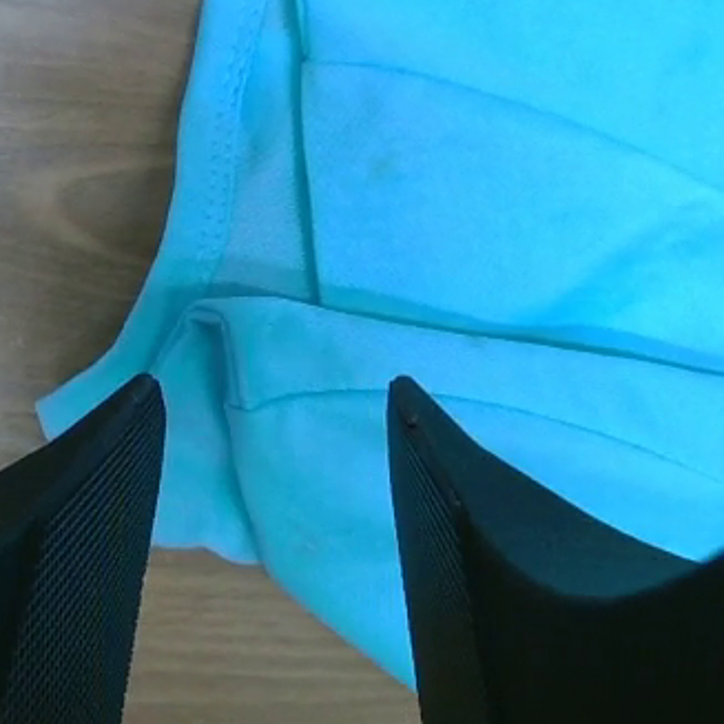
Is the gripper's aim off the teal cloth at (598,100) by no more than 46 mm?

No.

